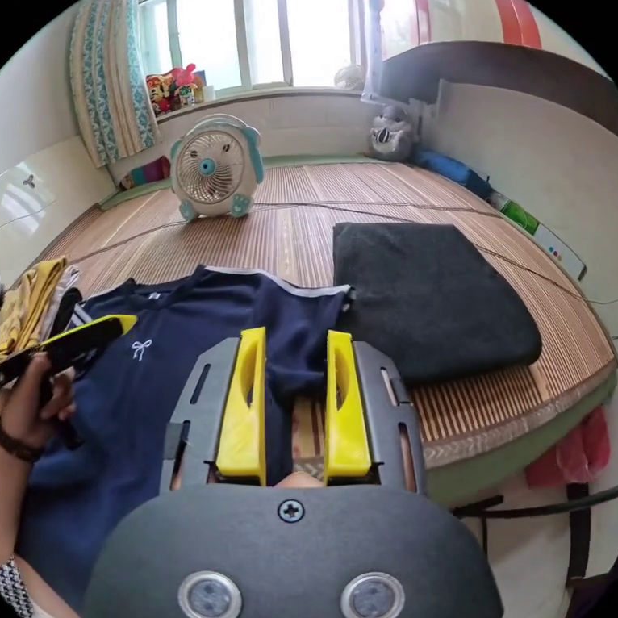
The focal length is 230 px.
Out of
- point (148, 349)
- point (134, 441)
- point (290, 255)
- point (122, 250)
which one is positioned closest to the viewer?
point (134, 441)

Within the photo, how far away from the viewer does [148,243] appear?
2.012 ft

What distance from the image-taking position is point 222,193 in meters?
0.635

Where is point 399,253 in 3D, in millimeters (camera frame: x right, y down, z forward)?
(176, -110, 417)

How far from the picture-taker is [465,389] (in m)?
0.267

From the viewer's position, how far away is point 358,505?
0.040 m

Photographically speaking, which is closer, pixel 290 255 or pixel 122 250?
pixel 290 255

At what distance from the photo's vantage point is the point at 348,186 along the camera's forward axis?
863 mm

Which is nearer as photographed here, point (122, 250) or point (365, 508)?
point (365, 508)

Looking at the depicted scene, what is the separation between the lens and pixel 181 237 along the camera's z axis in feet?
2.006

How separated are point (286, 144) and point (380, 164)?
0.682m

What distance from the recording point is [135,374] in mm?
303

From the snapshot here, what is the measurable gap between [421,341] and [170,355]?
0.387 metres

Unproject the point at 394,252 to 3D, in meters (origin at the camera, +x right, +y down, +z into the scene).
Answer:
(0.166, -0.113, 0.418)

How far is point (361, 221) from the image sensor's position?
0.603 meters

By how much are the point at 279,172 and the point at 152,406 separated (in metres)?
1.225

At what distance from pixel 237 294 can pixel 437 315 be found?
0.339 metres

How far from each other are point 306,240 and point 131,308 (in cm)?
43.4

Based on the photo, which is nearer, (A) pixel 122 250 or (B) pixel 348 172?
(A) pixel 122 250

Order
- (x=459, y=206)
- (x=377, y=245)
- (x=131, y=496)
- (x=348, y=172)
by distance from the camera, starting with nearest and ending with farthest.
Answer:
(x=131, y=496) < (x=377, y=245) < (x=459, y=206) < (x=348, y=172)

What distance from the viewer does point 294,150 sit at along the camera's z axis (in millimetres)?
1447

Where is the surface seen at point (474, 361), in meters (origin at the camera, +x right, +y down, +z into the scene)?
(0.226, 0.063, 0.252)

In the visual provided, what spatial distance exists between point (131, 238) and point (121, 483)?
2.721 ft
